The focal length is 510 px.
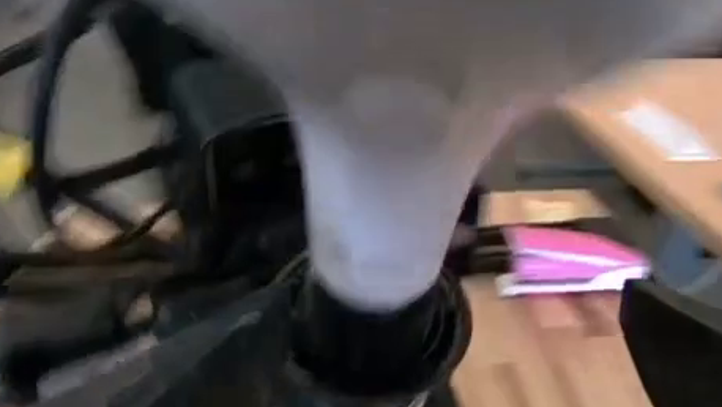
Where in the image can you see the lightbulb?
(382, 138)

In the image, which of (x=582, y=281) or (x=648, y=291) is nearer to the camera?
(x=648, y=291)

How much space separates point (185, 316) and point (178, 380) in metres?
0.14

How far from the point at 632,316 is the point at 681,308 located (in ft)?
0.06

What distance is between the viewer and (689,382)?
0.08 m

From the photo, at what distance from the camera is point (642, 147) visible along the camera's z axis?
693 mm

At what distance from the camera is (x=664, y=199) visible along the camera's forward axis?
1.992ft

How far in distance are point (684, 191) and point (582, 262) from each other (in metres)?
0.20

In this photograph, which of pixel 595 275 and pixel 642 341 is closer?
pixel 642 341

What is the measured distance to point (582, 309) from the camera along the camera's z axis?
52.2 centimetres

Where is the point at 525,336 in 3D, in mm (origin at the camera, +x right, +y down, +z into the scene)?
(167, 134, 496)

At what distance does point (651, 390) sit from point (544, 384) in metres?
0.40

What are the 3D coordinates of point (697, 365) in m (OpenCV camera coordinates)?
(0.055, 0.026, 0.077)

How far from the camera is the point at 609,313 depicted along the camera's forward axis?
0.52 metres

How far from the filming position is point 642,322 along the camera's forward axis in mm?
93

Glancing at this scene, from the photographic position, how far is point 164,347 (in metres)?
0.08

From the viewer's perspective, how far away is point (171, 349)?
0.08m

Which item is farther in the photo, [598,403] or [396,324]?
[598,403]
